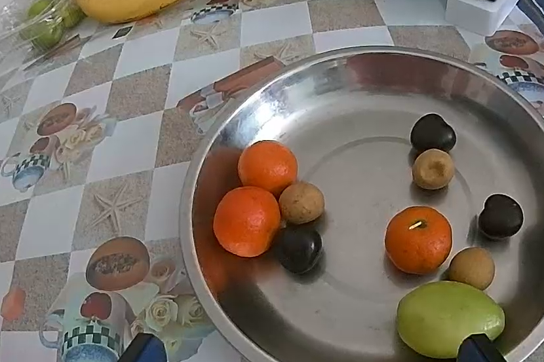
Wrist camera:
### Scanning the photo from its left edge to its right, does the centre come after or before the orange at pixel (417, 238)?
before

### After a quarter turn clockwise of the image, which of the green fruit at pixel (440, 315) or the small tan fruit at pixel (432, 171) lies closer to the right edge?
the small tan fruit

